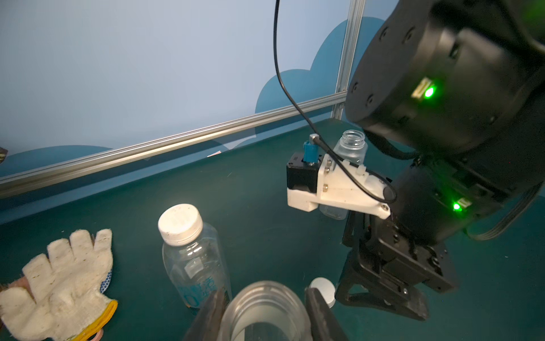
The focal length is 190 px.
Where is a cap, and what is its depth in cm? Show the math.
Location: (180, 220)
Endpoints: (172, 206), (188, 243)
Size in the image = √((188 − 172)² + (243 − 206)²) = 40 px
True size ≈ 3.6 cm
Depth = focal length × true size / size in the image = 190 × 3.6 / 40 = 17.1 cm
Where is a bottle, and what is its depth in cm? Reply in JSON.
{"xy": [194, 259], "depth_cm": 17.4}
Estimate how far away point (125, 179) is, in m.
0.508
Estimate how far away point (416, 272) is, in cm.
13.3
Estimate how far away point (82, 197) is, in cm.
47.1
